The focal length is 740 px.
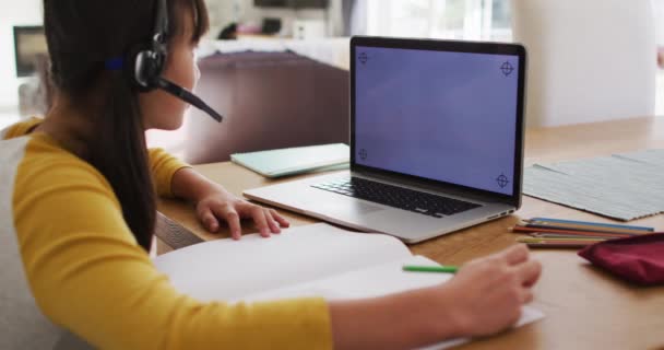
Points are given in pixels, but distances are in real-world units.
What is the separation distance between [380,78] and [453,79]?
14 centimetres

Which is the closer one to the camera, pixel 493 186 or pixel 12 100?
pixel 493 186

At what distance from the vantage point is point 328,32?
6.38 m

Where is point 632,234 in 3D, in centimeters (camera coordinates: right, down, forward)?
(36, 7, 89)

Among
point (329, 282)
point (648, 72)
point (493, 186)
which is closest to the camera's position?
point (329, 282)

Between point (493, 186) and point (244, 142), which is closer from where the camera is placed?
point (493, 186)

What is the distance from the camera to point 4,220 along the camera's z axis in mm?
738

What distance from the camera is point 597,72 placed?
1863mm

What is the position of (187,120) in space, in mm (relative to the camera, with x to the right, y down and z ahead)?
(-466, -174, 2375)

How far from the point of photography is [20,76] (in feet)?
16.8

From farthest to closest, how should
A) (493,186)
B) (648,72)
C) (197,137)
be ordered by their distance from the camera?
(197,137)
(648,72)
(493,186)

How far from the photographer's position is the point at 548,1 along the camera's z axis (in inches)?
69.9

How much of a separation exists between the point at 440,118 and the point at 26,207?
0.61m

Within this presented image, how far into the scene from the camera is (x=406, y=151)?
1.15 m

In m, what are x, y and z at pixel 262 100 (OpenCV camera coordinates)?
(-0.24, -0.26, 2.57)

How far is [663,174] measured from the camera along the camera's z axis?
3.95ft

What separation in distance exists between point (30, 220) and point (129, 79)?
0.20 meters

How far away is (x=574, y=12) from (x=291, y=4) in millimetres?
4919

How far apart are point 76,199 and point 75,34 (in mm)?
206

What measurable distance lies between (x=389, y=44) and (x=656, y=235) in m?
0.50

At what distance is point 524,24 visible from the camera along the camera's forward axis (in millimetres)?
1781

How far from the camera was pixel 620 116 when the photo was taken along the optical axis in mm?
1905
